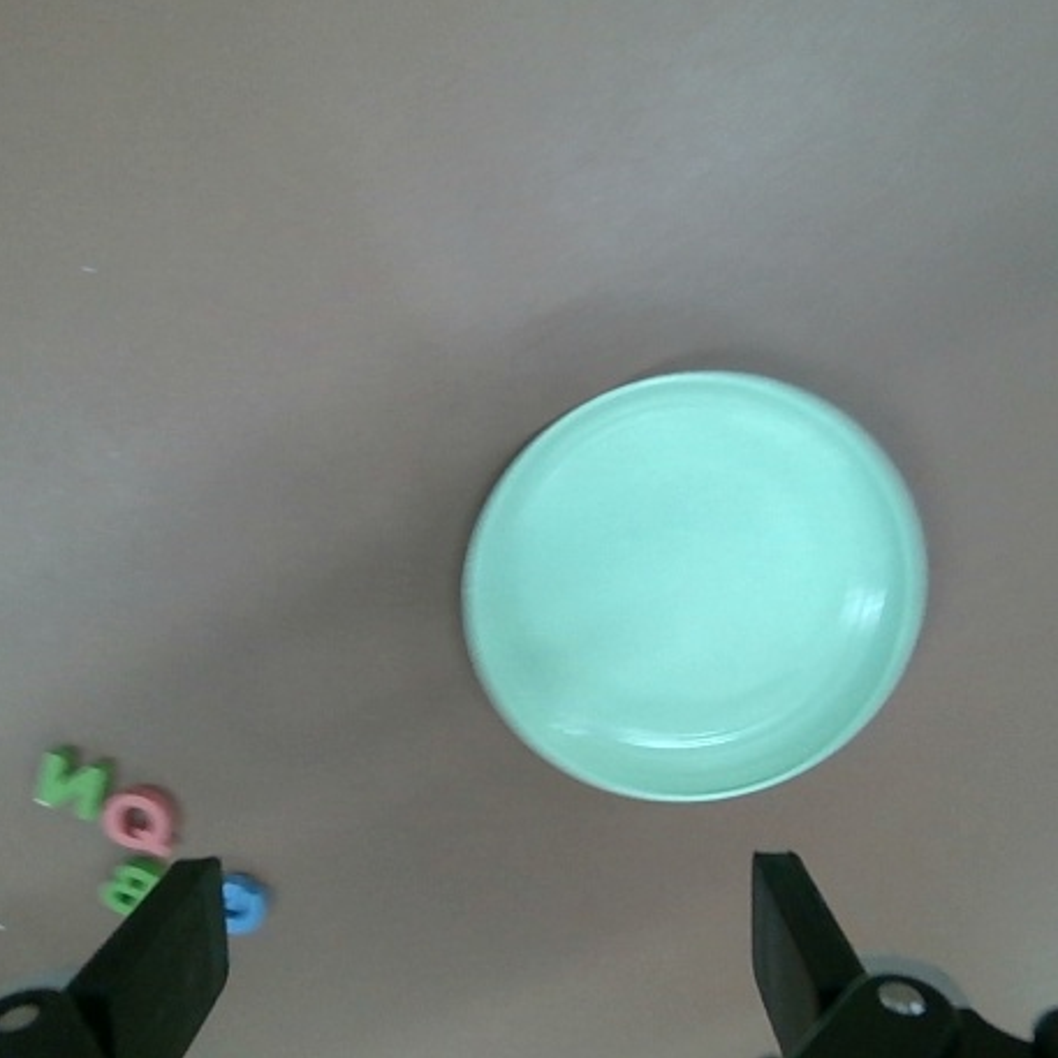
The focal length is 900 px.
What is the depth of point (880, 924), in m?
0.466
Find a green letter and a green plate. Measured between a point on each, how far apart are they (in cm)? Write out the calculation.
Green letter: at (65, 783), depth ≈ 45.2 cm
Green plate: at (698, 566), depth ≈ 41.2 cm
Difference in the image plane ≈ 33.3 cm
Depth difference = 45.2 − 41.2 = 4.0 cm
Distance = √(difference in the image plane² + depth difference²) = √(33.3² + 4.0²) = 33.5 cm
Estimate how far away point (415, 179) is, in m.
0.373
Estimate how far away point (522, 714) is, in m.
0.411
